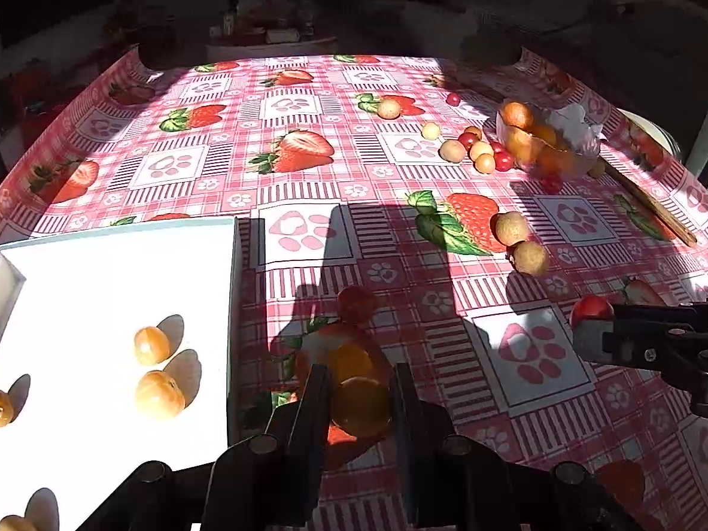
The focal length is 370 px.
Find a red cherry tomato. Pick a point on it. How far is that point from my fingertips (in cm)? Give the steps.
Where the fingertips would meet: pixel (359, 376), depth: about 13.1 cm
Red cherry tomato: pixel (355, 301), depth: about 20.2 cm
Ahead = object depth - fingertip depth = 20.2 - 13.1 = 7.1 cm
Right of the fingertips: about -0.2 cm
Down from the fingertips: about -2.3 cm
Straight-line distance = sqrt(ahead^2 + right^2 + down^2) = sqrt(7.1^2 + (-0.2)^2 + (-2.3)^2) = 7.5 cm
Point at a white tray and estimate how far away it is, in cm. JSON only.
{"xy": [56, 309], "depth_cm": 18.8}
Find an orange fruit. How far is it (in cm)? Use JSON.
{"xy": [362, 401], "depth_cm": 11.2}
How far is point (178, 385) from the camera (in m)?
0.171
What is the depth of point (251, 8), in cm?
152.0
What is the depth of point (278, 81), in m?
0.477
